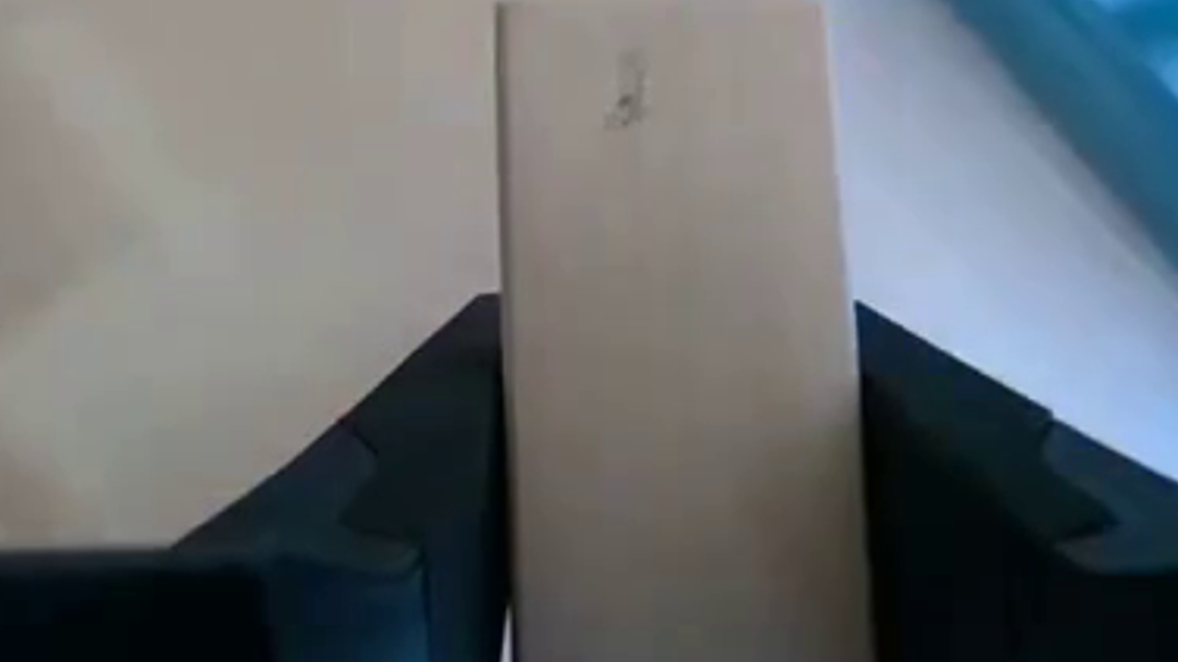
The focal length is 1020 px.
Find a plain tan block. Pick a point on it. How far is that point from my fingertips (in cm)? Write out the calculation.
Where the fingertips would meet: at (650, 358), depth ≈ 10.9 cm
Plain tan block: at (670, 360), depth ≈ 8.2 cm
Ahead = object depth - fingertip depth = 8.2 - 10.9 = -2.7 cm
Right of the fingertips ≈ -0.1 cm
Down from the fingertips ≈ -0.4 cm
Total distance = √(ahead² + right² + down²) = √((-2.7)² + (-0.1)² + (-0.4)²) = 2.7 cm
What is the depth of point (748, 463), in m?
0.08
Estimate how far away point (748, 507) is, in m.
0.08
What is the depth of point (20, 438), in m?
0.20
